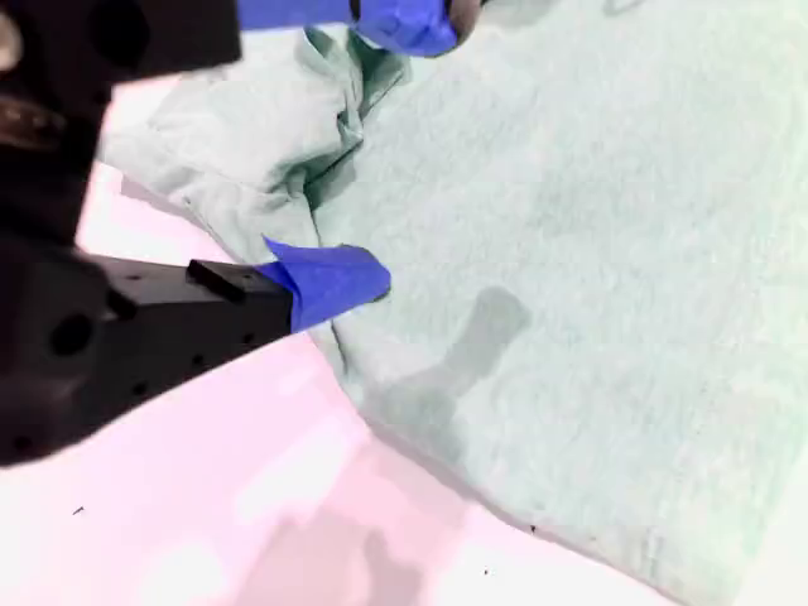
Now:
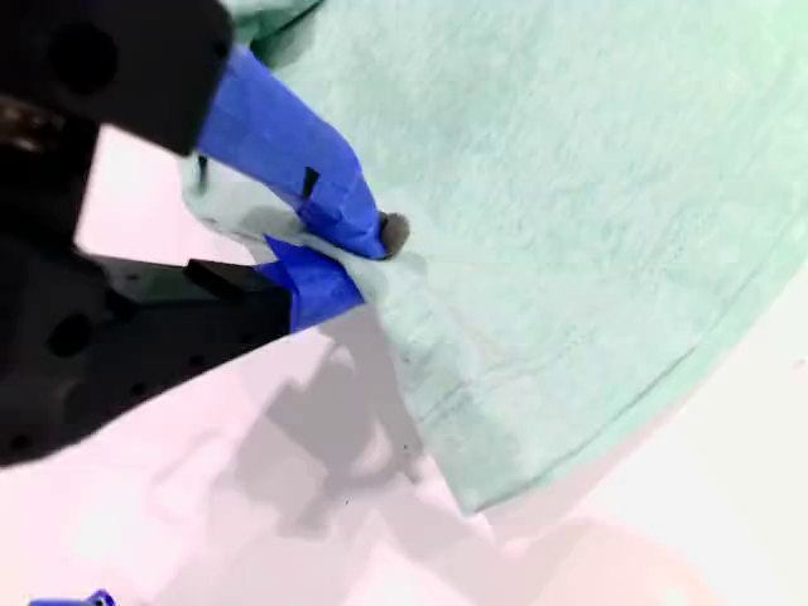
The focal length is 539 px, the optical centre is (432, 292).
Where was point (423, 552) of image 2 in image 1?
out of view
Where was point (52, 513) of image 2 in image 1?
out of view
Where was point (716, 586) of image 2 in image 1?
out of view
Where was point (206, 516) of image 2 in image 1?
out of view
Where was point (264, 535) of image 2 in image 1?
out of view
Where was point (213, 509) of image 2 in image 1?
out of view
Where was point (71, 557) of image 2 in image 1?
out of view
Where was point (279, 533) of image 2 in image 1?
out of view
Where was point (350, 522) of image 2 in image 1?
out of view
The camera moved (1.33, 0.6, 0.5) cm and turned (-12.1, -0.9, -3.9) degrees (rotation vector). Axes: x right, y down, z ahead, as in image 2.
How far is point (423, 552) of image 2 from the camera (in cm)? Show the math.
Same point in image 1: out of view, so can't triangulate
Depth ≈ 11.7 cm
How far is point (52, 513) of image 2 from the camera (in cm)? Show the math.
Same point in image 1: out of view, so can't triangulate
Depth ≈ 16.2 cm
